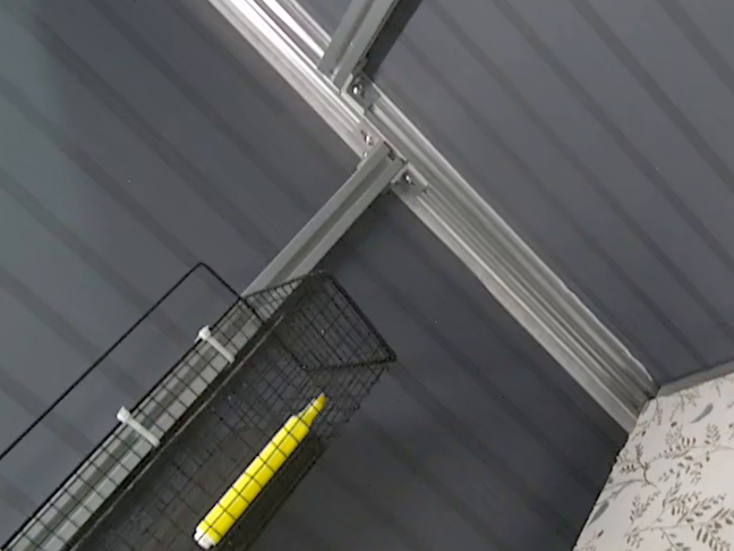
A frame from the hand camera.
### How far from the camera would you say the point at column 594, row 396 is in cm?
83.1

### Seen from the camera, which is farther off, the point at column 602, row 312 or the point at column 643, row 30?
point at column 602, row 312

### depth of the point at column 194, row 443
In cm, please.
65.4

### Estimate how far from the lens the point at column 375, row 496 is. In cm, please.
70.5

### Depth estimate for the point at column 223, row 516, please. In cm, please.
50.2

